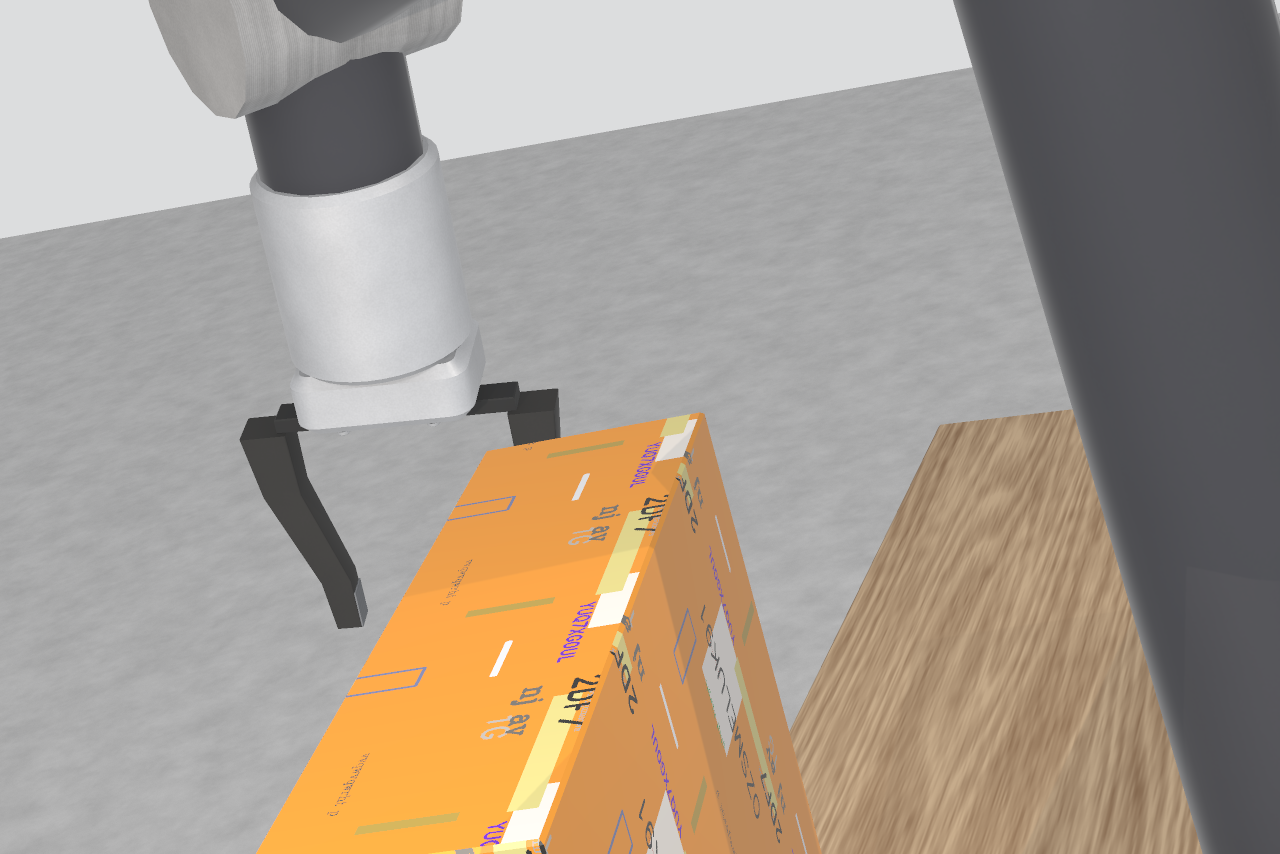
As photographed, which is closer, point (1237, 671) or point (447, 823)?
point (447, 823)

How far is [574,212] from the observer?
4814mm

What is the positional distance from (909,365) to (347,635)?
951mm

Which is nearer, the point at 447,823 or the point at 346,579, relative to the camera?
the point at 447,823

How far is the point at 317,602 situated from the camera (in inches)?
126.36

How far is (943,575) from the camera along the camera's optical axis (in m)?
1.095

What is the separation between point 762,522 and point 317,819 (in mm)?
2681

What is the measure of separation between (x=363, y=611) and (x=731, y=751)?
1.456 feet

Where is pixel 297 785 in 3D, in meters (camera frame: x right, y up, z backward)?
(-0.060, -0.063, -0.412)

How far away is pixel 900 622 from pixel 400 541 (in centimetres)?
232.8

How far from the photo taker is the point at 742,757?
513mm

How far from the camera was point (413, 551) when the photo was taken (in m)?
3.293

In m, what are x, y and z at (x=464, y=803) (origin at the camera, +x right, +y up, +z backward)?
(-0.029, -0.063, -0.390)

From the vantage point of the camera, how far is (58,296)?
5.306m

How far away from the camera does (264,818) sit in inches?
104.38

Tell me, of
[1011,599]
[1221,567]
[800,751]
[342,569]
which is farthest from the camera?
[1011,599]

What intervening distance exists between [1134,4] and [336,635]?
2721mm

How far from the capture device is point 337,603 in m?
0.922

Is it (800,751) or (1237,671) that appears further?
(800,751)

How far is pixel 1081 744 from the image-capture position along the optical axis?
92.1 cm

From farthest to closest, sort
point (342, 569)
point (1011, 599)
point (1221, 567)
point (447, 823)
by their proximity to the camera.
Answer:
point (1011, 599)
point (342, 569)
point (1221, 567)
point (447, 823)

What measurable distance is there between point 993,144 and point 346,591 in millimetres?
3693

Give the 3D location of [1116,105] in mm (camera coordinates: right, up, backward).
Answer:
(89, 60, -438)
